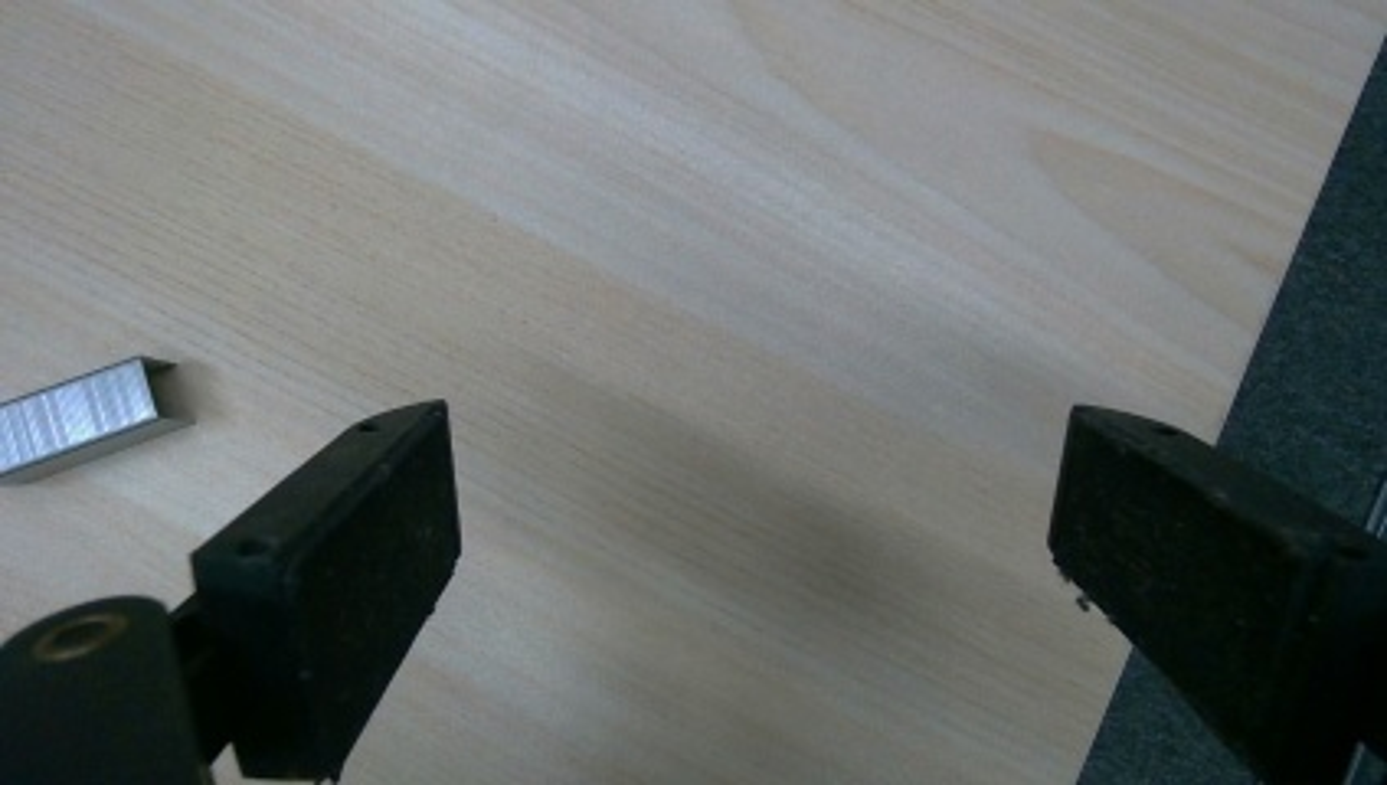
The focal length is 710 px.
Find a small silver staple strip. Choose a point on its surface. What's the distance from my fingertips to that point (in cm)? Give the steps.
Where the fingertips would meet: at (748, 433), depth ≈ 11.2 cm
Small silver staple strip: at (109, 410), depth ≈ 12.5 cm
Forward = object depth − fingertip depth = 12.5 − 11.2 = 1.3 cm
Right of the fingertips ≈ -11.2 cm
Down from the fingertips ≈ -0.3 cm
Distance = √(forward² + right² + down²) = √(1.3² + (-11.2)² + (-0.3)²) = 11.3 cm
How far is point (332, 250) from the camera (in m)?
0.14
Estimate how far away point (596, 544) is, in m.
0.13
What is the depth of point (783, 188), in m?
0.14
